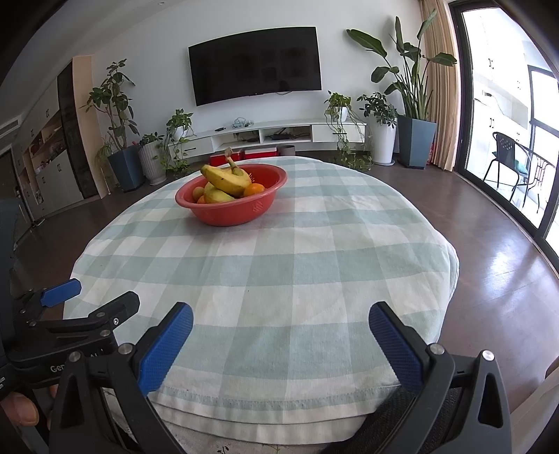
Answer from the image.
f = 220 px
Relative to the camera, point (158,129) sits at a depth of 1.98 m.
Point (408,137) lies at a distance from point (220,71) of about 2.04 m.
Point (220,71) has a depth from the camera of 1.64 m.
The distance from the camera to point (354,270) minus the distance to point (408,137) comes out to -1.43 m.
